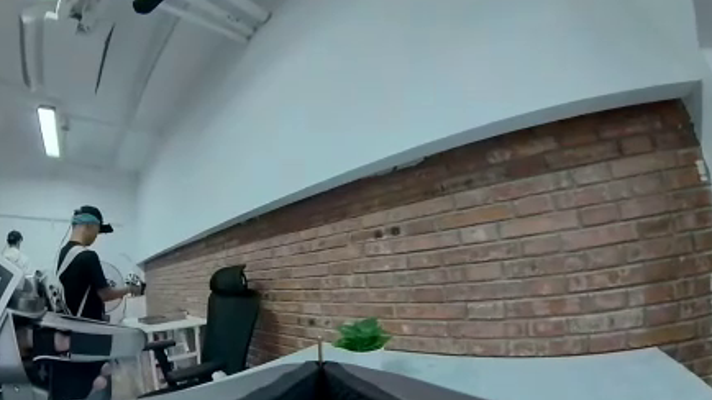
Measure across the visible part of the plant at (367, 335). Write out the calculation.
Real size ≈ 13.5 cm
Edge pixels: (340, 335), (389, 335)
Apparent size = 389 - 340 = 49 px
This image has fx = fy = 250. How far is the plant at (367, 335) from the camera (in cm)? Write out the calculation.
Distance from the camera = focal length × real size / apparent size = 250 × 13.5 / 49 = 68.9 cm
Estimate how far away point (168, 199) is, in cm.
236.7
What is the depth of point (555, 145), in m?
0.55
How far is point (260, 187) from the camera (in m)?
1.22
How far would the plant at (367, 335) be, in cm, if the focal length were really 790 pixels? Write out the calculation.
Distance from the camera = focal length × real size / apparent size = 790 × 13.5 / 49 = 217.7 cm
